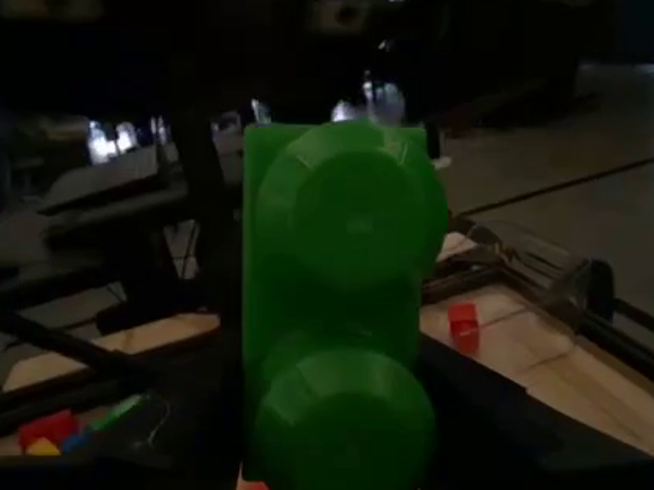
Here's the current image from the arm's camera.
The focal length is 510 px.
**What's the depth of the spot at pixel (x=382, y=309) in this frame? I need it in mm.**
Somewhere near 85 mm.

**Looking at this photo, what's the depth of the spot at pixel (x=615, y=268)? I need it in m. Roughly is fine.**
The depth is 2.43 m.

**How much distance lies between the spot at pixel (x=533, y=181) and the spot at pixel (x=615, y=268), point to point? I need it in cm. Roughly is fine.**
Just about 121 cm.

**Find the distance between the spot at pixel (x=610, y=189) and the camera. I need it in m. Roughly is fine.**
3.24 m.

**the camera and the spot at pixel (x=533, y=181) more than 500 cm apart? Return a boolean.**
False

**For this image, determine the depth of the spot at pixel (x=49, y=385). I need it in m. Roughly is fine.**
Roughly 0.65 m from the viewpoint.

